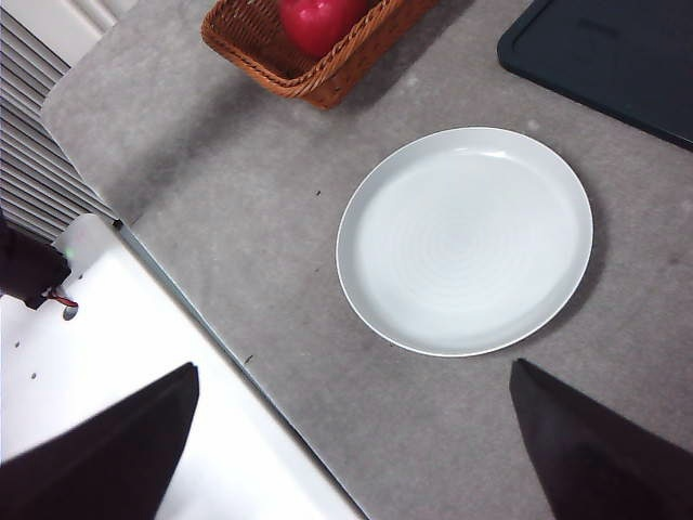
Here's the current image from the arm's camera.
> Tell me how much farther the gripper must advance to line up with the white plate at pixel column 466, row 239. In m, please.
about 0.246 m
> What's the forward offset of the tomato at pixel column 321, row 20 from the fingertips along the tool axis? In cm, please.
about 39.4 cm
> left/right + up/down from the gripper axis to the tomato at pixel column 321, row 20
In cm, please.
left: 3.1 cm; up: 11.3 cm
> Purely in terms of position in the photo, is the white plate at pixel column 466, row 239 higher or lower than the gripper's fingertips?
higher
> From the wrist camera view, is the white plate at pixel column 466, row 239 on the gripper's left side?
no
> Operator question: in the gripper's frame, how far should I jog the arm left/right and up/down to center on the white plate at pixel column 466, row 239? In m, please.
right: 0.084 m; down: 0.049 m
